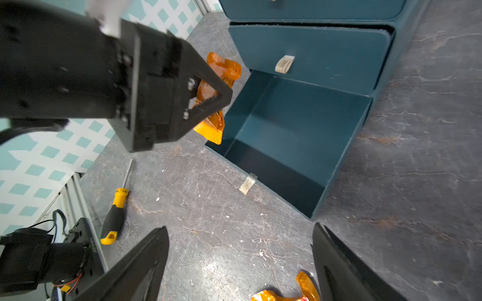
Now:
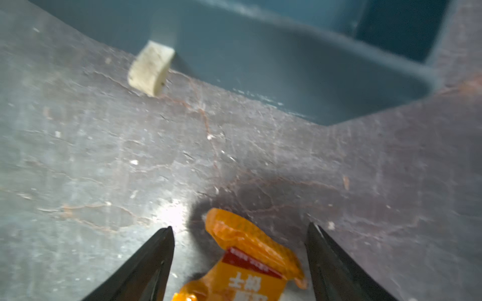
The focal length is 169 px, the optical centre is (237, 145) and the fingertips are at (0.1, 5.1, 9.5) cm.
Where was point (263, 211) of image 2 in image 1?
[280, 257]
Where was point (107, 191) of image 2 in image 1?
[213, 226]
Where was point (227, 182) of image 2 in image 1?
[265, 238]
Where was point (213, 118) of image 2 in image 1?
[264, 206]
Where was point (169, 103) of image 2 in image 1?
[247, 194]
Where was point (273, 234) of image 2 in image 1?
[283, 270]
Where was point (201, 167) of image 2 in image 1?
[255, 227]
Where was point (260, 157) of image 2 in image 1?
[282, 230]
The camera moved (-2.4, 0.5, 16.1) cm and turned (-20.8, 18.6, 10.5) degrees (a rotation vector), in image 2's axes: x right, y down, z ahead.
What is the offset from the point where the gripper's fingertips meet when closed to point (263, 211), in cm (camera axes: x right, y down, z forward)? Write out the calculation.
In image 1: (280, 257)
Lens distortion: small, but non-square pixels can throw off triangulation
Depth by eye: about 10.4 cm
Right of the camera: about 1.6 cm
Down from the camera: about 3.7 cm
Offset = (right, down, depth) - fingertips = (1.6, 3.7, 10.4) - (0.1, 5.1, 9.5) = (1.5, -1.4, 0.9) cm
Between the fingers? maybe
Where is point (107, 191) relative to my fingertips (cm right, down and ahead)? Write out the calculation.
In image 1: (213, 226)
Lens distortion: small
With the camera's turn undone = (213, 226) rotated by (20.8, -18.6, -10.5) degrees = (168, 171)
Shift in x = 168 - 107 = 61 px
Pixels from centre = 168 - 237 = -69 px
Depth = (focal length * move right - pixels from centre * move ahead) / shift = (169 * (-2.4) - (-69) * 16.1) / 61 = (-405.6 - (-1110.9)) / 61 = 705.3 / 61 = 11.6 cm
Right of the camera: about -9.0 cm
Down from the camera: about 2.9 cm
Offset = (right, down, depth) - fingertips = (-9.0, 2.9, 11.6) - (0.1, 5.1, 9.5) = (-9.1, -2.2, 2.1) cm
Between the fingers? no
